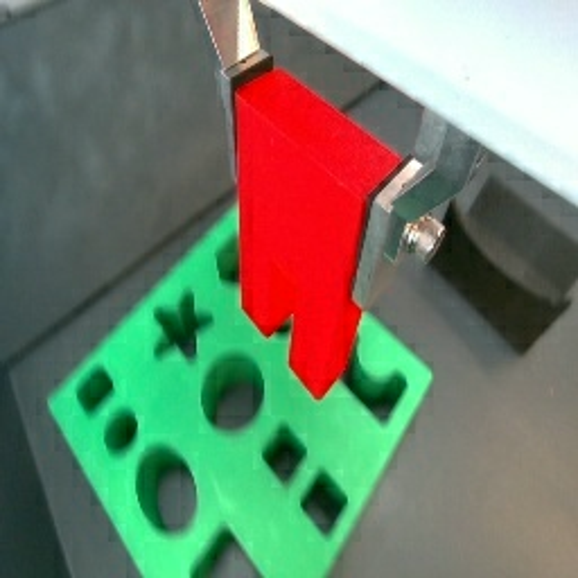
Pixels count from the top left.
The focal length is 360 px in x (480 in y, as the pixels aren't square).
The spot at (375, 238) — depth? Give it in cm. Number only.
11.2
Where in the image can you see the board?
(222, 524)
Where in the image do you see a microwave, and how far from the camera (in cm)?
not in frame
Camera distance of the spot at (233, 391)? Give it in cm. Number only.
34.1
